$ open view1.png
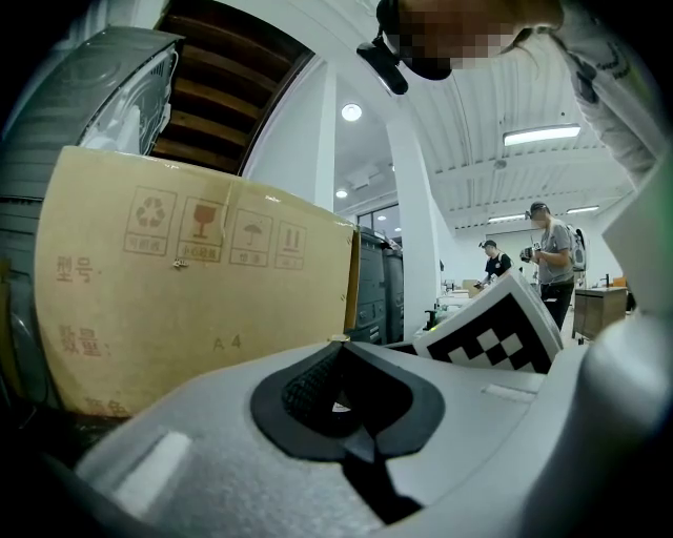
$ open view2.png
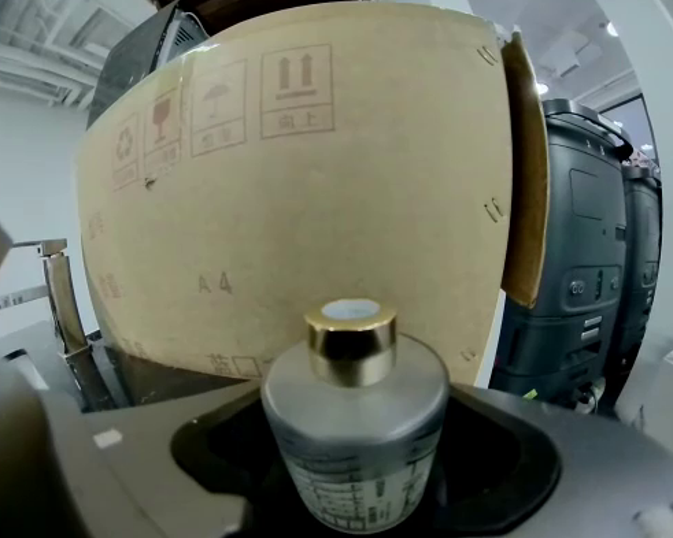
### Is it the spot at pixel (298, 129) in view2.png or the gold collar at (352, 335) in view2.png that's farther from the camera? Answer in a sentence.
The more distant is the spot at pixel (298, 129) in view2.png.

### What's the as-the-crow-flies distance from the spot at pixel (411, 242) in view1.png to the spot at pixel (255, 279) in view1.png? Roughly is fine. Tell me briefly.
~1136 mm

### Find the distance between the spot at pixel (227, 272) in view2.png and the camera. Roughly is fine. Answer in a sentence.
It's roughly 153 mm from the lens.

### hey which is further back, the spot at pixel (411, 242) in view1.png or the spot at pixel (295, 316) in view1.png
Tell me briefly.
the spot at pixel (411, 242) in view1.png

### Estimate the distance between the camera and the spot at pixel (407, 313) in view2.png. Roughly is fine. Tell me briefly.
Around 149 mm.

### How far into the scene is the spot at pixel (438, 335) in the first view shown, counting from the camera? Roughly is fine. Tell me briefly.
Somewhere near 70 mm.

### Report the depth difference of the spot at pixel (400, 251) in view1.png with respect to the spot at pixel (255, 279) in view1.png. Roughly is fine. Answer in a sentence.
It's 1291 mm farther away.

